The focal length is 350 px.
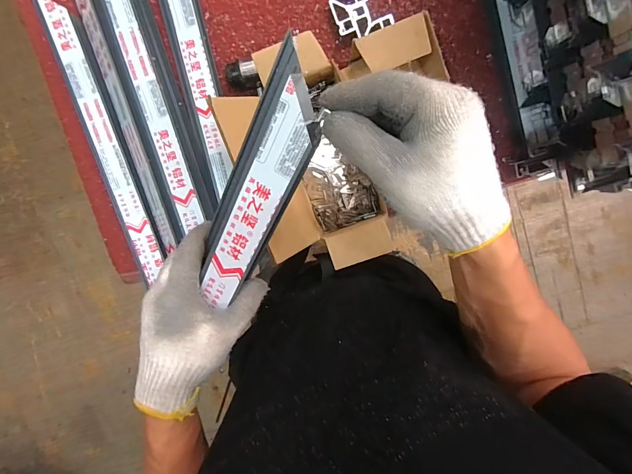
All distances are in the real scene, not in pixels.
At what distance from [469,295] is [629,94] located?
23.2 centimetres

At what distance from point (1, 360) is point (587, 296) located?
232.8cm

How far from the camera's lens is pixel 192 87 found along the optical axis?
47.5 cm

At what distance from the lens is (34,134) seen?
128.2 centimetres

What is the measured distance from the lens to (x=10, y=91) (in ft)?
4.016

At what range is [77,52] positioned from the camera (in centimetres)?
46.9

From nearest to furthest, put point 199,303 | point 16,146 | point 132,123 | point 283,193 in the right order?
point 283,193, point 199,303, point 132,123, point 16,146

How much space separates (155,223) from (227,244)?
10.31 inches

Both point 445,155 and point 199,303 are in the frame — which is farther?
point 199,303

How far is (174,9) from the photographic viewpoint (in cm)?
46.1

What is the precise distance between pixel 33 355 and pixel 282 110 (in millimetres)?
1761

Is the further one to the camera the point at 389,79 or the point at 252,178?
the point at 252,178

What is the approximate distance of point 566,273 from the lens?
1145mm

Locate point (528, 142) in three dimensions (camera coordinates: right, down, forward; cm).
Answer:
(29.6, -13.1, 48.8)

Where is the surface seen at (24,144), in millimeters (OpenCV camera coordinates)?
(-1089, -344, 1305)

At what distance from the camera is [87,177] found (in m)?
0.518

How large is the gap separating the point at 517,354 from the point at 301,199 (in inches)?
11.65

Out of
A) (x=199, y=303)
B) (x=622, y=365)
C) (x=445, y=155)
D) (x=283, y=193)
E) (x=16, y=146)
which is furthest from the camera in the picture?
(x=16, y=146)

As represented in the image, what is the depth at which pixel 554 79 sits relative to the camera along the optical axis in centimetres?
43.5

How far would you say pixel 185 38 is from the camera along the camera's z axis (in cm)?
46.5

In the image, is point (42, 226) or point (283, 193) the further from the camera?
point (42, 226)

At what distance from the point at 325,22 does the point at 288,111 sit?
323mm

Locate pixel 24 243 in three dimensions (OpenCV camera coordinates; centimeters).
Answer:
(-118.5, 2.6, 141.9)
